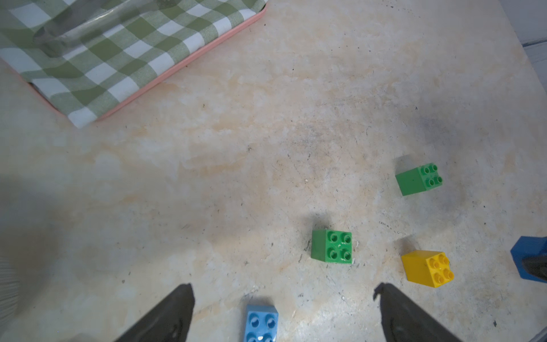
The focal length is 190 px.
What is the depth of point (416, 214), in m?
0.286
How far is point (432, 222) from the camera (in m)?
0.290
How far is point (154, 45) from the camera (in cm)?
22.2
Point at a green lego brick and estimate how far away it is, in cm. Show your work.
Pixel: (331, 242)
Opposite edges: (311, 245), (351, 247)
Size in the image = √((351 − 311)² + (247 − 245)²) = 40 px
True size ≈ 4.4 cm
Depth = focal length × true size ÷ size in the image = 190 × 4.4 ÷ 40 = 20.9 cm
